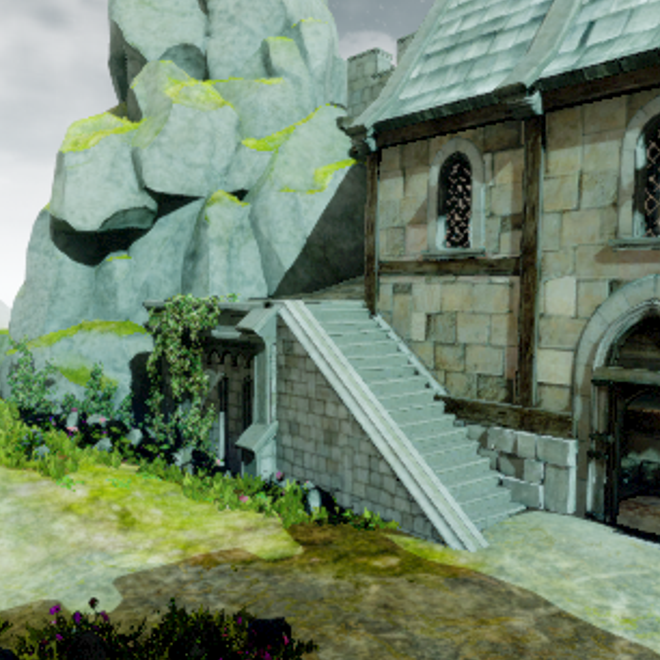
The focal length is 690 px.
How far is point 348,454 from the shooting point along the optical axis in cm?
1263

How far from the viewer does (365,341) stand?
14.7 meters

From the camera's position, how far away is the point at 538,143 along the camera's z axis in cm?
1261

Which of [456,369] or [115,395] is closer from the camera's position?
[456,369]

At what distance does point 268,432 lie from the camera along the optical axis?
14012mm

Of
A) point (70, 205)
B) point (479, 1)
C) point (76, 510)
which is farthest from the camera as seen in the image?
point (70, 205)

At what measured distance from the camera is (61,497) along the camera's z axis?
11.7 metres

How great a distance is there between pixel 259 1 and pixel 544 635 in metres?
21.2

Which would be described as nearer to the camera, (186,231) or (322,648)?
(322,648)

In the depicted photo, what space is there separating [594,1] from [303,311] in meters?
7.72

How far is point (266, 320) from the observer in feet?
45.5

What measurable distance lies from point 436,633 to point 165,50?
2111 cm

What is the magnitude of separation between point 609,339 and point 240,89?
1498cm

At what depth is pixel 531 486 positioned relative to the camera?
12526 millimetres

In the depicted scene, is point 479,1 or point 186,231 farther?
point 186,231

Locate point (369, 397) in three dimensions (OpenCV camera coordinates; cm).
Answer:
(69, 128, 1283)

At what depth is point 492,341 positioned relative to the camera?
13.5 m

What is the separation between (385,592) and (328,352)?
17.2ft

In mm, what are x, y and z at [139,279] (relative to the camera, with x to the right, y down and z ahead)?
(-5953, -1541, 20959)

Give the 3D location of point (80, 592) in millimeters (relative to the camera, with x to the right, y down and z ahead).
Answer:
(-3373, 3537, 8941)

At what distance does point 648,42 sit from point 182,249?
13.7 metres

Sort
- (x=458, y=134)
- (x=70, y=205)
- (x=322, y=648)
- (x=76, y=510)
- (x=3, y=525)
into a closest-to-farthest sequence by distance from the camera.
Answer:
(x=322, y=648), (x=3, y=525), (x=76, y=510), (x=458, y=134), (x=70, y=205)

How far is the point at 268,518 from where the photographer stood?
12.2 m
